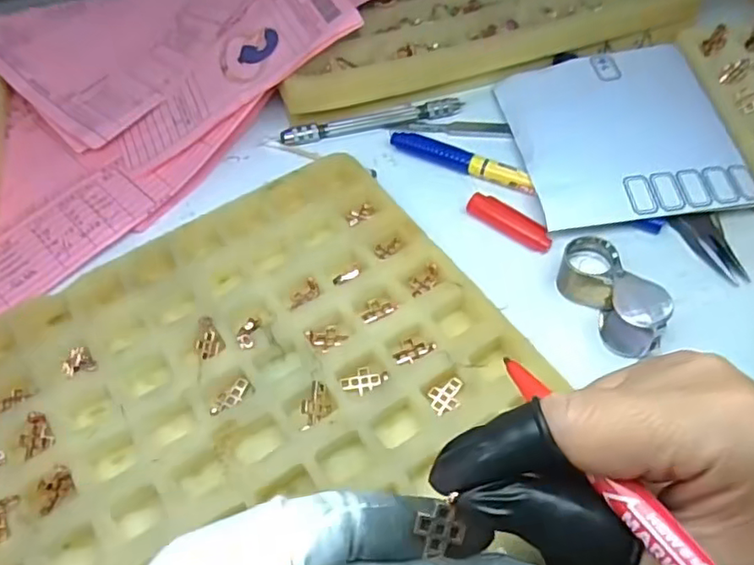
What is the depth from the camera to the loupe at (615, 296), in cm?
26.6
